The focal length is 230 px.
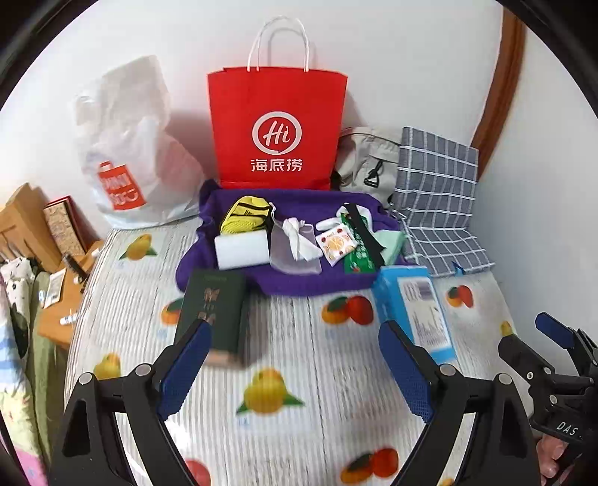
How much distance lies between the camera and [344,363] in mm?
289

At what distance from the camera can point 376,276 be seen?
0.342 meters

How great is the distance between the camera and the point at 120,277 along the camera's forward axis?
1.078 ft

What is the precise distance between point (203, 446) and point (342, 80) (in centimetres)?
56.8

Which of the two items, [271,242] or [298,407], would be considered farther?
[271,242]

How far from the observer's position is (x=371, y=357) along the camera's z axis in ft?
0.973

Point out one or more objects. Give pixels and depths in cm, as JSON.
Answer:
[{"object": "dark green box", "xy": [212, 306], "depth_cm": 25.8}, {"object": "red paper bag", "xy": [278, 126], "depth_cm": 34.3}, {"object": "fruit-print sheet", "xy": [283, 336], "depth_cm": 30.7}, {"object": "purple cloth", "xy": [299, 280], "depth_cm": 32.3}, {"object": "blue box", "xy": [415, 310], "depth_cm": 28.0}]

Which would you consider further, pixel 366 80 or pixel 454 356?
pixel 366 80

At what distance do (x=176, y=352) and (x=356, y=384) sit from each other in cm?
26.7

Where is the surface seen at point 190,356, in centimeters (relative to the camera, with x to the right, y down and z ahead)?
(-4.4, 4.0, 8.3)

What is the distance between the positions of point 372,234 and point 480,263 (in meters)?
0.283

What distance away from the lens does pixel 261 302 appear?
335 mm

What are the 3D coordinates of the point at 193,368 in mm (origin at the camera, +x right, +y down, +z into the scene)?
(-44, 47, 85)

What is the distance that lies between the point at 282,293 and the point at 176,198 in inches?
10.12

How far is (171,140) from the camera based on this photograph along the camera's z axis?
0.308 meters

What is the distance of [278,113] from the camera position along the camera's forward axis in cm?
32.4

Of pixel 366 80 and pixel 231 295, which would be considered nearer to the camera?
pixel 231 295

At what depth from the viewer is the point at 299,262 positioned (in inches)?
14.63
